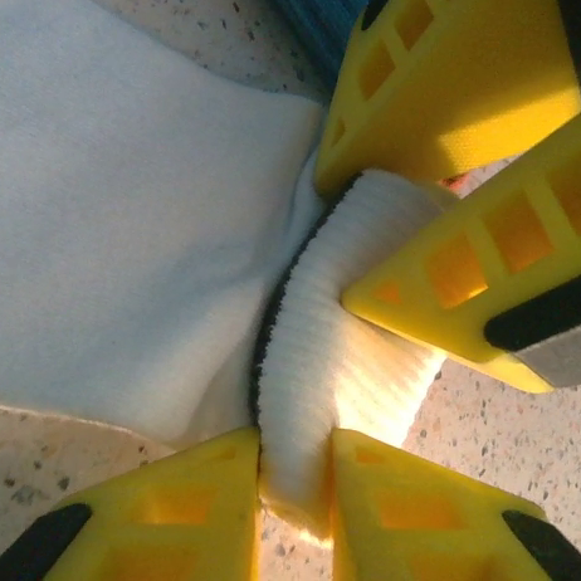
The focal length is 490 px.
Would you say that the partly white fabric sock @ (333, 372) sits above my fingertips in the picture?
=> Yes.
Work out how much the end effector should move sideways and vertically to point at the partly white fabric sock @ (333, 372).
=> Right: 0.7 cm; up: 1.4 cm.
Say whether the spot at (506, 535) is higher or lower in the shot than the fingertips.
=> Lower.
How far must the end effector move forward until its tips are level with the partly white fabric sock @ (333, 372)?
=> 0.8 cm.
